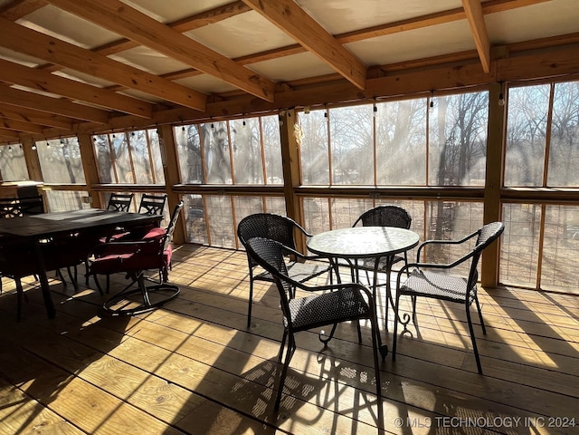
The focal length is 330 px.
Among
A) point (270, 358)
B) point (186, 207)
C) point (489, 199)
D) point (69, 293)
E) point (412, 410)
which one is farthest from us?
point (186, 207)

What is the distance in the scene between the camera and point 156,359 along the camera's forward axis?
7.70 ft

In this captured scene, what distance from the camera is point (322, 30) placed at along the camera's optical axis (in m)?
2.57

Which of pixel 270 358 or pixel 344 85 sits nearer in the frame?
pixel 270 358

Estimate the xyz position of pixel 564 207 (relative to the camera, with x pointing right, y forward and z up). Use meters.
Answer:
(2.34, 2.83, 0.08)

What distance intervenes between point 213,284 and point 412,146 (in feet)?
8.41

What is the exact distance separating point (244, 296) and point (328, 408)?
164 cm

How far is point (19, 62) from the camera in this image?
3.56 m

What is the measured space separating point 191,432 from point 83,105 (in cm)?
519

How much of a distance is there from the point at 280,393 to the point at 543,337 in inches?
74.4

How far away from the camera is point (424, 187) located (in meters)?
3.38

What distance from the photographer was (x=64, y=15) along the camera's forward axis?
2572mm

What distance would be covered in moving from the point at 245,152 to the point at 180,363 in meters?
2.94

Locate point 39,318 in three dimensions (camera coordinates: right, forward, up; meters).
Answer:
(-2.31, 3.08, -0.93)

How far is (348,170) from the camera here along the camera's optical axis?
3.85 m

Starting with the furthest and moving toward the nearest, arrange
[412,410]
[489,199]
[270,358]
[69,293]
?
[69,293] → [489,199] → [270,358] → [412,410]

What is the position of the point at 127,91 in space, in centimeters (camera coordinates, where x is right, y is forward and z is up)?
(-217, 445, 167)

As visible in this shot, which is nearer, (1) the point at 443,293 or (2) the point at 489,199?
(1) the point at 443,293

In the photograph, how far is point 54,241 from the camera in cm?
342

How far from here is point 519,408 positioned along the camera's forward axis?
1700 millimetres

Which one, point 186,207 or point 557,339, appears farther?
point 186,207

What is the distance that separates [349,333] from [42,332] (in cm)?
256

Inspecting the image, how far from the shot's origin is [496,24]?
2432 millimetres
